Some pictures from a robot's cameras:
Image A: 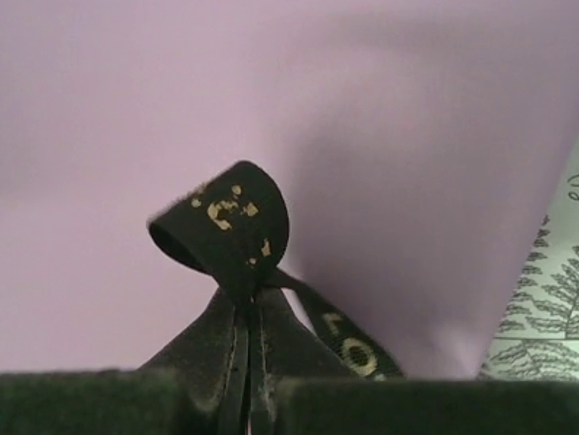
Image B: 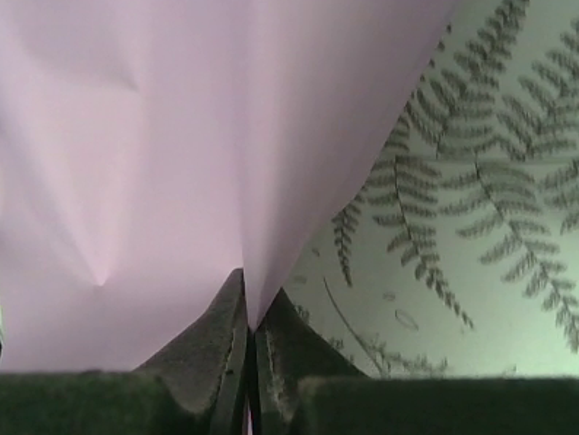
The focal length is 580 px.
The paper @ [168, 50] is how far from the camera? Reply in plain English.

It's 183 millimeters away.

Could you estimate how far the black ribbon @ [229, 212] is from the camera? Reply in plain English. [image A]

Roughly 124 millimeters.

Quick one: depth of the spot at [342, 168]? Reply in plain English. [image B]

It's about 157 millimeters away.

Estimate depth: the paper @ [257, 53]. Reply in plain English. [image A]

187 millimeters or so.

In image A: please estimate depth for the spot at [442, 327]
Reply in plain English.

I'd say 175 millimeters.

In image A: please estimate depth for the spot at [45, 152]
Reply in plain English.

Close to 254 millimeters.

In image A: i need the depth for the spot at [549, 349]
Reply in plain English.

Roughly 162 millimeters.

